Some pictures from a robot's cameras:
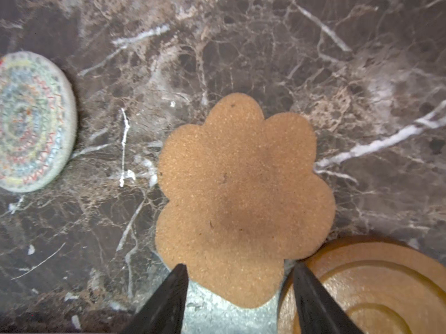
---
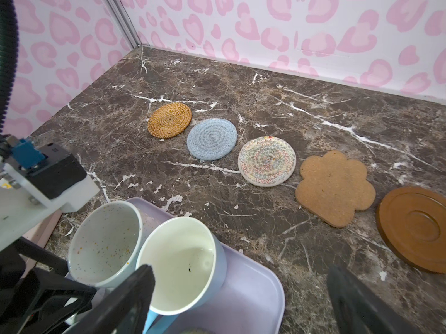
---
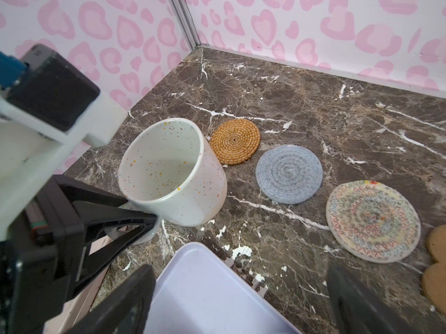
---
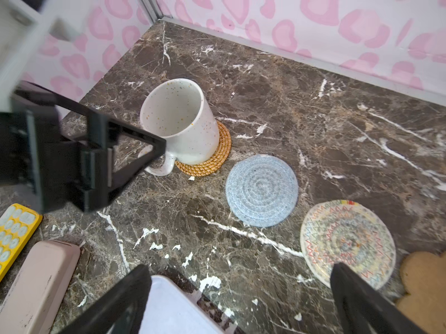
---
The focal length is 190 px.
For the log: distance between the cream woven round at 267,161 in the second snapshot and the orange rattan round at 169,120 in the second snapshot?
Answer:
25.4 cm
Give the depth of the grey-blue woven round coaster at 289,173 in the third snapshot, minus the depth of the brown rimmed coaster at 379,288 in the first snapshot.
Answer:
20.8 cm
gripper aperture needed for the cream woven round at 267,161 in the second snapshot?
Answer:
10.7 cm
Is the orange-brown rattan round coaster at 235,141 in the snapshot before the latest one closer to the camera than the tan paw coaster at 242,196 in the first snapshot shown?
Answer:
No
